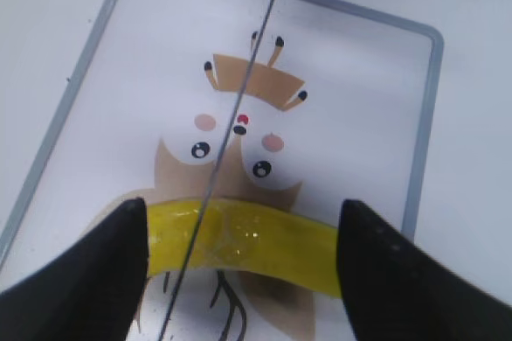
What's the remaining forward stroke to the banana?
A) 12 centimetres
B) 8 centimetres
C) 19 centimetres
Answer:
B) 8 centimetres
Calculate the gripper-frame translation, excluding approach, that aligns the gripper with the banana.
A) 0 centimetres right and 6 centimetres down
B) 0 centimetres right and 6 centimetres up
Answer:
A) 0 centimetres right and 6 centimetres down
